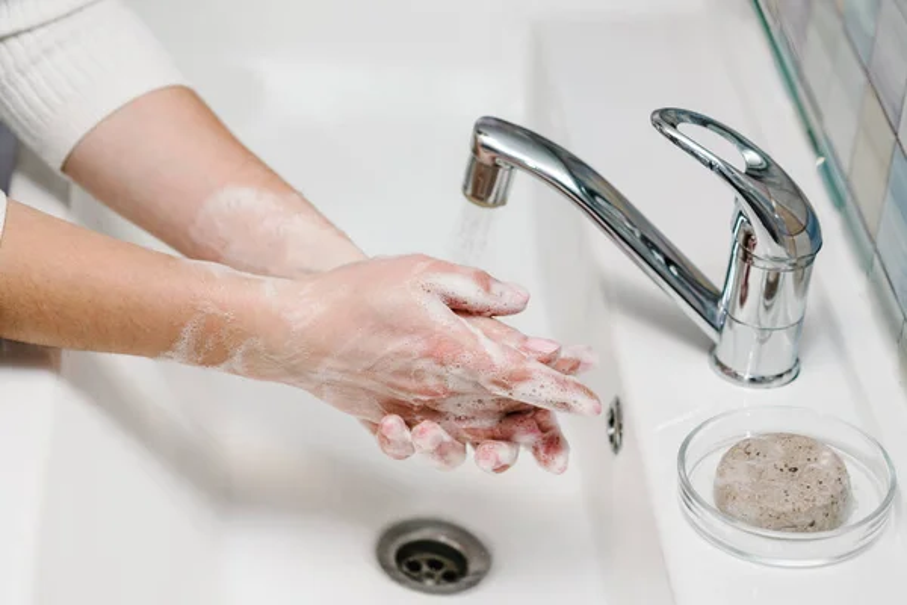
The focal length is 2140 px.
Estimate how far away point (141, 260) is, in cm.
106.0
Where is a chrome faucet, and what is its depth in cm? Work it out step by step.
Position in the image: (753, 254)
Edges: (478, 121), (804, 306)
Apparent size = √((804 − 478)² + (306 − 121)²) = 375 px
Physical size ≈ 18.6 cm
Distance = focal length × physical size / apparent size = 2140 × 18.6 / 375 = 106.1 cm
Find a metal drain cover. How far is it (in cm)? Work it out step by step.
Position in the image: (433, 555)
Edges: (378, 546), (490, 566)
Apparent size = √((490 − 378)² + (566 − 546)²) = 114 px
Physical size ≈ 6.2 cm
Distance = focal length × physical size / apparent size = 2140 × 6.2 / 114 = 116.4 cm
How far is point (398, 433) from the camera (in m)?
1.049
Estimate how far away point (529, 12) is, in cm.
146.9
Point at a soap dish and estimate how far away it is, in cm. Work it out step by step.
Position in the image: (783, 542)
Edges: (677, 472), (892, 501)
Apparent size = √((892 − 677)² + (501 − 472)²) = 217 px
Physical size ≈ 10.1 cm
Distance = focal length × physical size / apparent size = 2140 × 10.1 / 217 = 99.6 cm
